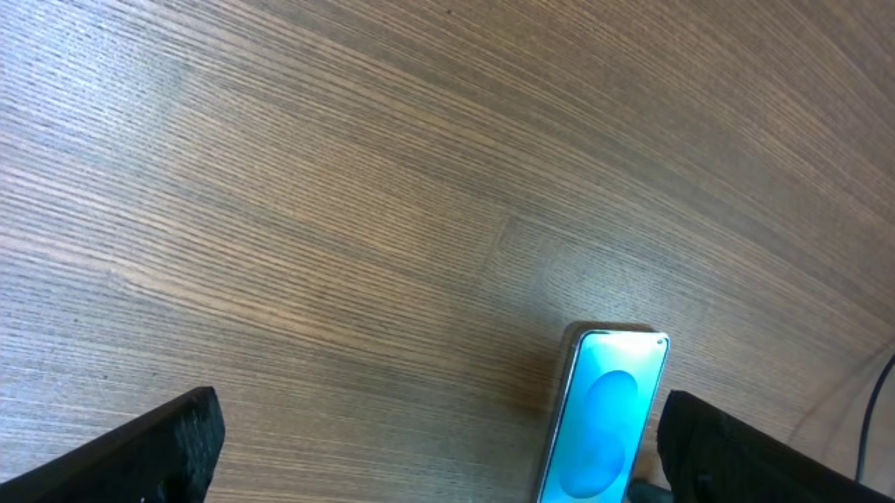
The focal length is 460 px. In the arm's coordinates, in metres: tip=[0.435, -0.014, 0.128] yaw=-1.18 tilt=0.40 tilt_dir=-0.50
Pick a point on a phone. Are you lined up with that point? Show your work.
Phone: at (617, 358)
Going straight down, the gripper lands at: (357, 262)
Offset right in the image ≈ 0.161 m
Offset up in the image ≈ -0.072 m
Image right, in the arm's axes = (cos(yaw), sin(yaw)) = (cos(-1.18), sin(-1.18)) = (0.381, -0.925)
Image up, in the arm's axes = (-sin(yaw), cos(yaw)) = (0.925, 0.381)
Move = offset right × image right + offset up × image up = 0.161 × (0.381, -0.925) + (-0.072) × (0.925, 0.381) = (-0.005, -0.176) m
New position = tip + move = (0.435, -0.014) + (-0.005, -0.176) = (0.430, -0.190) m
Length of the move = √((-0.005)² + (-0.176)²) = 0.176 m
Lined up (within 0.02 m)? 0.176 ≥ 0.02, so no
